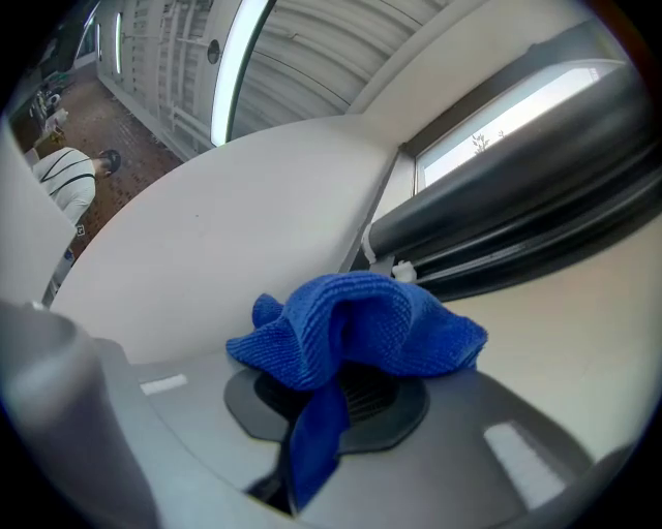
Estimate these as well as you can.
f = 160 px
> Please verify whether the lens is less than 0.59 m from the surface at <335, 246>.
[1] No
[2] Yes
2
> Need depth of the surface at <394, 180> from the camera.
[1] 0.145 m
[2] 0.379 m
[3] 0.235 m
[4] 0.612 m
2
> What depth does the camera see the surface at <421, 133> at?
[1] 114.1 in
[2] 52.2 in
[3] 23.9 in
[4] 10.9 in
3
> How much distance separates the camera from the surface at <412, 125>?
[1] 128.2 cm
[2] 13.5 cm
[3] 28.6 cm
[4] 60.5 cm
4
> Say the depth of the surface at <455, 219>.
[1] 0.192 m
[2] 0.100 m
2
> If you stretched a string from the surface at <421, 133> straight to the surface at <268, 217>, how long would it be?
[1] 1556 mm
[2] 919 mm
2
